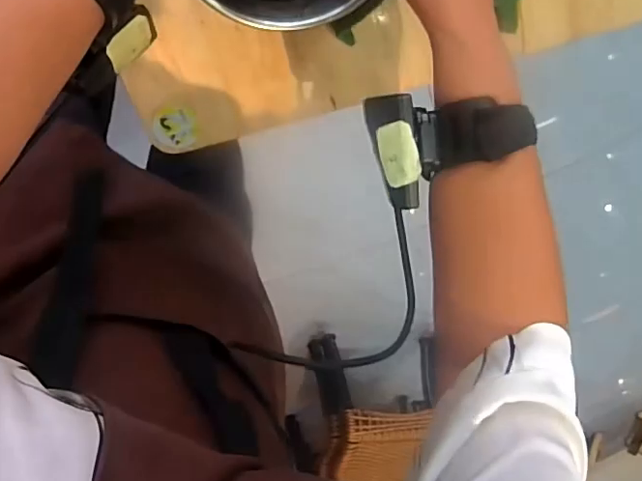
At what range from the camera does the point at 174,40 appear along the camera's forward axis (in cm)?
49.1

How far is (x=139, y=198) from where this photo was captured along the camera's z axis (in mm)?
596

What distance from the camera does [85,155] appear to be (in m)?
0.58

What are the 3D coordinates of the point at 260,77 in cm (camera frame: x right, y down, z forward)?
(-5.4, -14.9, 53.1)

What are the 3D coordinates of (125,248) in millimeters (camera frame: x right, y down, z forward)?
(-165, 9, 490)

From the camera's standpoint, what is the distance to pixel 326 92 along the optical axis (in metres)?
0.56

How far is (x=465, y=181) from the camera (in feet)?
1.10

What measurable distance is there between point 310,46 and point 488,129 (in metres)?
0.26

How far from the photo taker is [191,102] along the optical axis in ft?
1.78

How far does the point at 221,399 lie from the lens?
386 millimetres

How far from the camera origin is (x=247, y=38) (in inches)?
19.90

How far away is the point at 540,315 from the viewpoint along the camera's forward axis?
12.73 inches

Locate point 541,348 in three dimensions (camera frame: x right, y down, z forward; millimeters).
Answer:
(124, 62, 310)
